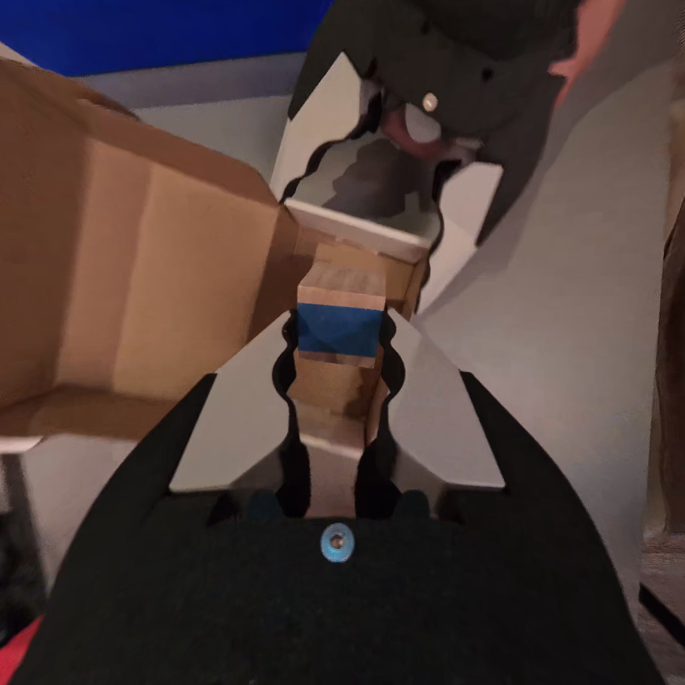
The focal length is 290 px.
How far does the spot at pixel x=202, y=74 lie from the point of view of this shot?
A) 42.5 cm
B) 22.9 cm
Answer: B) 22.9 cm
What depth does the camera see the spot at pixel x=116, y=218 at?
A) 4.4 cm
B) 8.5 cm
C) 31.7 cm
D) 16.4 cm
Answer: D) 16.4 cm
How far from the spot at pixel x=468, y=47 is the spot at pixel x=434, y=36 (centimetres)?
Answer: 1.4 cm.
How distant is the spot at pixel x=116, y=218 from the spot at pixel x=202, y=74?
A) 15.9 cm
B) 7.6 cm
Answer: A) 15.9 cm
Which is closest to the camera between the spot at pixel x=434, y=36 and the spot at pixel x=89, y=469?
A) the spot at pixel x=434, y=36
B) the spot at pixel x=89, y=469
Answer: A) the spot at pixel x=434, y=36
closer to camera: the spot at pixel x=468, y=47 or the spot at pixel x=635, y=199?
A) the spot at pixel x=635, y=199
B) the spot at pixel x=468, y=47
Answer: B) the spot at pixel x=468, y=47
